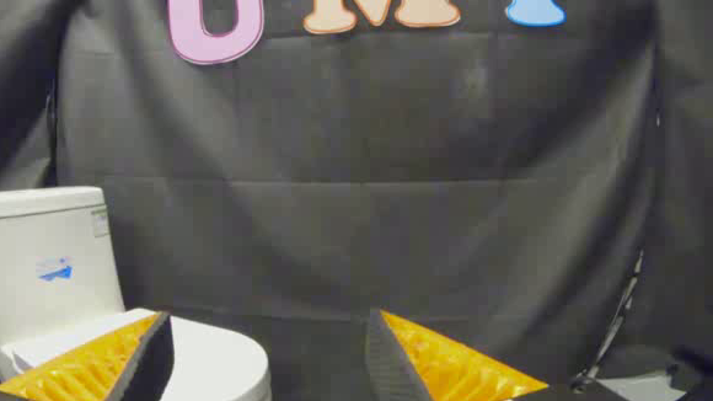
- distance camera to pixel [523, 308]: 85.6 cm.
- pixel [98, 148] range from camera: 85.3 cm.
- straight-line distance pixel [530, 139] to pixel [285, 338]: 75.6 cm.
